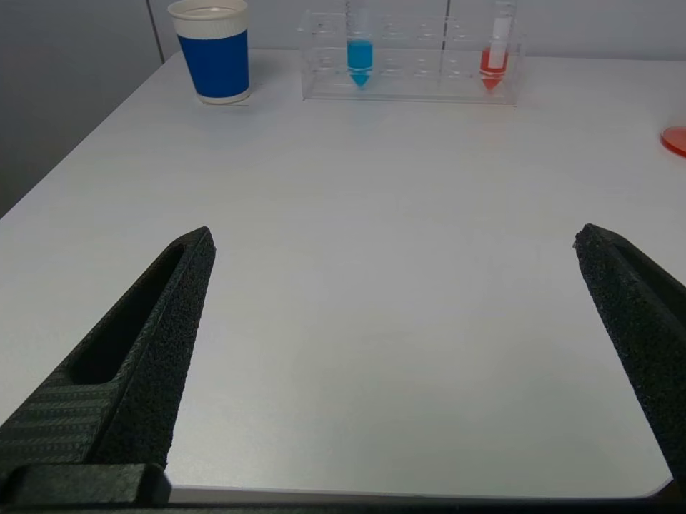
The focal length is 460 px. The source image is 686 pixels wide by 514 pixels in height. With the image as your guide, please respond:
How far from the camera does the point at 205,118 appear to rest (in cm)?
48.9

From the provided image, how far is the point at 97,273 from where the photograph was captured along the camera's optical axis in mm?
315

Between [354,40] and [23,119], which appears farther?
[23,119]

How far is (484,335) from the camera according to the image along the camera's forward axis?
0.267 metres

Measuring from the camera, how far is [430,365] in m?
0.253

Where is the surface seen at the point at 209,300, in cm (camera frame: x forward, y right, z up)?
(29.1, -8.2, -2.7)

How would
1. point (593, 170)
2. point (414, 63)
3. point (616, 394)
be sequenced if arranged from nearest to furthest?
point (616, 394), point (593, 170), point (414, 63)

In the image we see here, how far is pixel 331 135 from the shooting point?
1.490ft

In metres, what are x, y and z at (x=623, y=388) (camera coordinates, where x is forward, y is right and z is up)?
(0.238, 0.150, -0.070)

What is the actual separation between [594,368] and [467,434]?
3.40 inches

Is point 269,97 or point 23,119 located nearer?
point 269,97

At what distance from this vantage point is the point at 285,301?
0.291 meters

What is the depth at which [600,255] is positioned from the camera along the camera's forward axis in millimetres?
108

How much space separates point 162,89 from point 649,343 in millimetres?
579

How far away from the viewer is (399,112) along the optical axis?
19.47 inches

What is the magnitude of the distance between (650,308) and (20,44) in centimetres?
89.1

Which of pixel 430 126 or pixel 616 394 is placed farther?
pixel 430 126

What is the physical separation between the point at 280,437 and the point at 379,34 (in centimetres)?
58.2

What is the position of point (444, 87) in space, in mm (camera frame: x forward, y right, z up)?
(517, 116, 193)

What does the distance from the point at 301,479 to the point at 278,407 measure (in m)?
0.039

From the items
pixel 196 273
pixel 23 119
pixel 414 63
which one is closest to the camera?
pixel 196 273

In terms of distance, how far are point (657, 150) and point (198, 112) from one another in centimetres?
46.8

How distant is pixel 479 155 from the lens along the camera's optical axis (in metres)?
0.423
